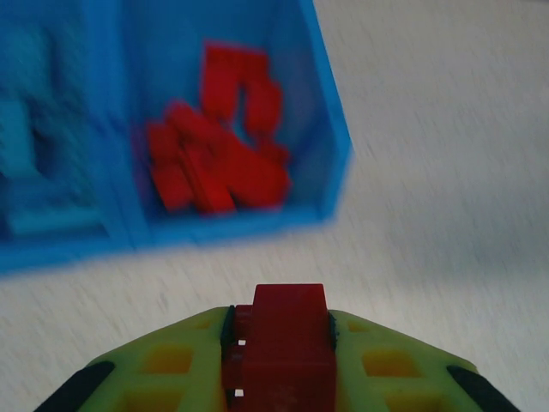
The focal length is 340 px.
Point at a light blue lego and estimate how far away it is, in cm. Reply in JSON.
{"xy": [18, 158], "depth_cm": 25.2}
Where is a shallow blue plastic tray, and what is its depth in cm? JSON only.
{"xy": [143, 45], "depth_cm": 33.1}
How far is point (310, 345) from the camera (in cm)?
8.0
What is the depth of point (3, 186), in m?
0.269
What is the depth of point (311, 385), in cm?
7.6
